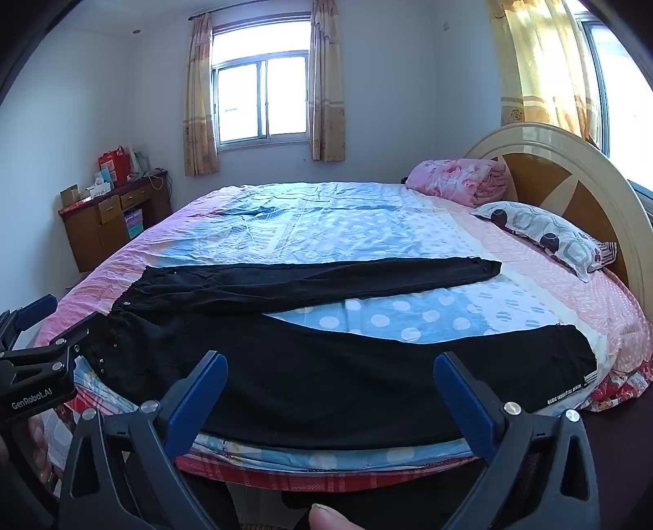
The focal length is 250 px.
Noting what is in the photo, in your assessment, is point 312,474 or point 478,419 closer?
point 478,419

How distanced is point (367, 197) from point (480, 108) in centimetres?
124.0

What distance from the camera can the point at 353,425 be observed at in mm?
254

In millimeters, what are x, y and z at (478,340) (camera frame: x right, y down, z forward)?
(222, 90, 320)

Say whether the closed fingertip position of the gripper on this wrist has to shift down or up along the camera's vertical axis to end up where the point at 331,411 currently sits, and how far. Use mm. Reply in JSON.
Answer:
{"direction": "down", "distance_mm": 120}

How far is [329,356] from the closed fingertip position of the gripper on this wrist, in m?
0.220

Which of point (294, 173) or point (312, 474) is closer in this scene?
point (312, 474)

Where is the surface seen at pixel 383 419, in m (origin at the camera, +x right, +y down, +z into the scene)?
(0.063, 0.162, 0.255)

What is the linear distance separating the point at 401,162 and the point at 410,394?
239.8 cm

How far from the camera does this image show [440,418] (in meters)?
0.243

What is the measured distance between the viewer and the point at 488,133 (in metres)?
1.206

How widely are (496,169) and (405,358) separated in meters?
1.315

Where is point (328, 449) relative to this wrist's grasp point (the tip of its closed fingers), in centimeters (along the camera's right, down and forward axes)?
(-0.2, 15.2, 10.6)

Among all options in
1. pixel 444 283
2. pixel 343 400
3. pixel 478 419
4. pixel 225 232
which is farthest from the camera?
pixel 225 232

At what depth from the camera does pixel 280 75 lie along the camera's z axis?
1.820 meters

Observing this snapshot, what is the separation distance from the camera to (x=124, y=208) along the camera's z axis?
1.524 m

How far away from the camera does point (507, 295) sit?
0.406 meters

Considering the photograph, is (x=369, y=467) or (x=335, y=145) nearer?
(x=369, y=467)

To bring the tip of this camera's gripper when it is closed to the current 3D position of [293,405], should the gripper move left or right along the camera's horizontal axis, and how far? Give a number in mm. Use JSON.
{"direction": "left", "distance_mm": 44}

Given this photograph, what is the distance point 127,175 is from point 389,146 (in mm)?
2657

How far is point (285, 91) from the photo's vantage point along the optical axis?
6.291 ft

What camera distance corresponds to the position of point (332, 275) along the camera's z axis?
19.80 inches

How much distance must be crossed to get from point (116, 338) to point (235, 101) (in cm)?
254.8

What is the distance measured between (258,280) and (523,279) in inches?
24.03

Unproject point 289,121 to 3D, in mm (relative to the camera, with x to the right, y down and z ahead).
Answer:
(-391, -1559, 2082)

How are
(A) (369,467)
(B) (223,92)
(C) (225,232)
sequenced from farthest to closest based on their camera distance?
1. (B) (223,92)
2. (C) (225,232)
3. (A) (369,467)

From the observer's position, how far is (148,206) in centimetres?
190.9
